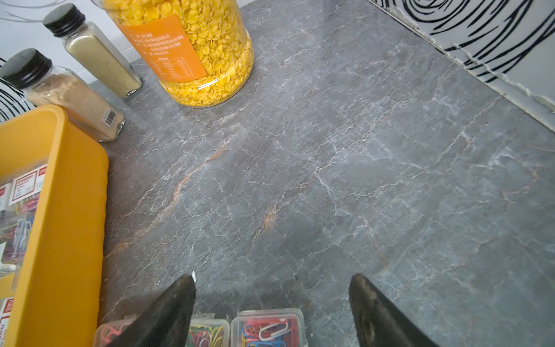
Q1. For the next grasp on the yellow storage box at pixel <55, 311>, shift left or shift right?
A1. Pretty sure it's left.

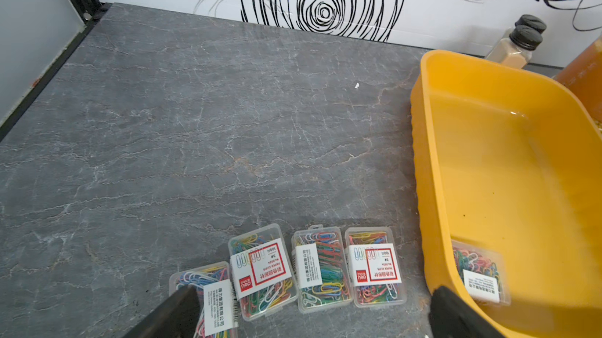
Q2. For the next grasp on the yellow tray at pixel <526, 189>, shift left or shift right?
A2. Pretty sure it's right.

